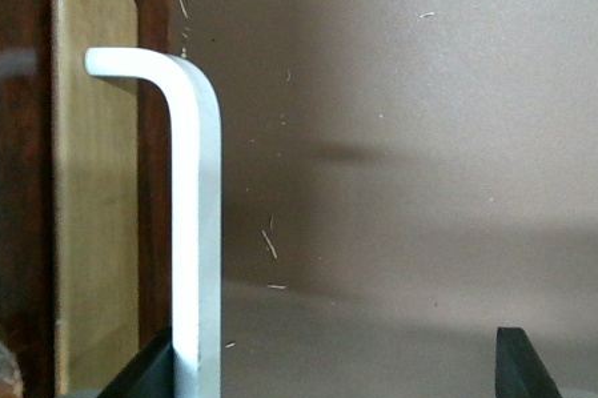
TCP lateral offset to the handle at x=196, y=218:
left by 35 millimeters
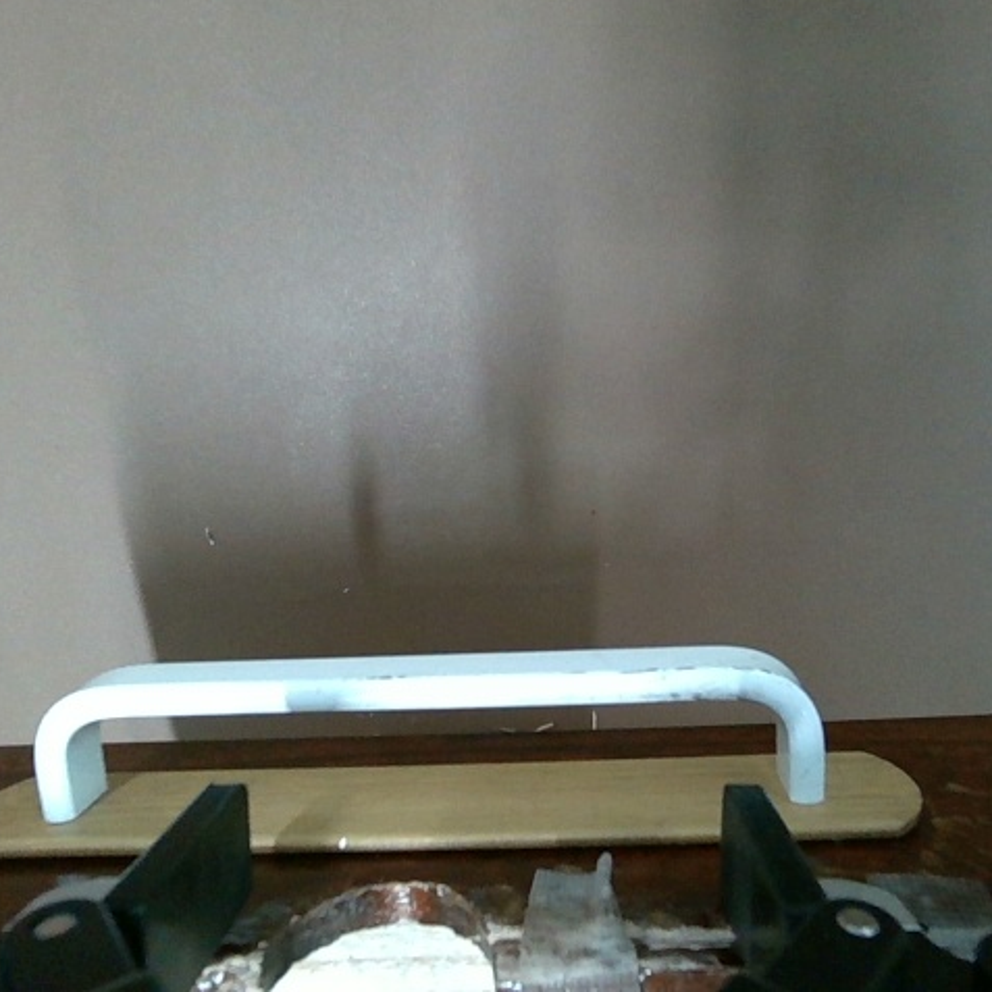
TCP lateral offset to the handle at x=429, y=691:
left by 12 millimeters
